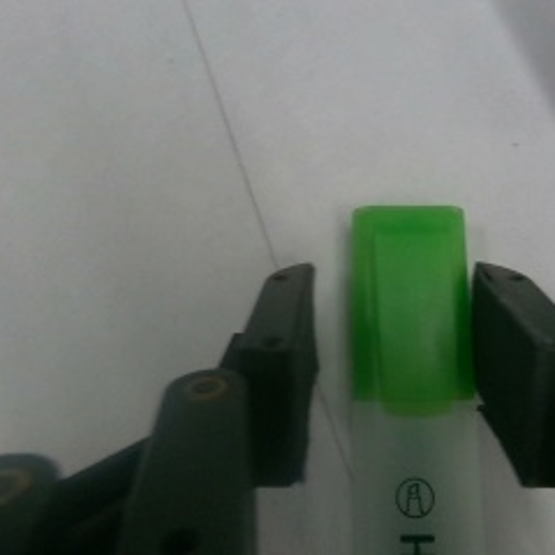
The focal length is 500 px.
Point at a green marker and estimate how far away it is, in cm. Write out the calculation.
Location: (415, 445)
Edge pixels: (355, 382), (471, 379)
Span in the image = sqrt((471 - 355)**2 + (382 - 379)**2) = 116 px
Real span ~ 2.2 cm
Distance = focal length * real span / span in the image = 500 * 2.2 / 116 = 9.5 cm
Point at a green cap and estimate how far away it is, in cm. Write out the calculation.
Location: (412, 350)
Edge pixels: (407, 207), (414, 413)
Span in the image = sqrt((414 - 407)**2 + (413 - 207)**2) = 206 px
Real span ~ 4.1 cm
Distance = focal length * real span / span in the image = 500 * 4.1 / 206 = 10.0 cm
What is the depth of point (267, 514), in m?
0.10
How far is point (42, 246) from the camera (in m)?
0.11
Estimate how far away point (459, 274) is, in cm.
10.1
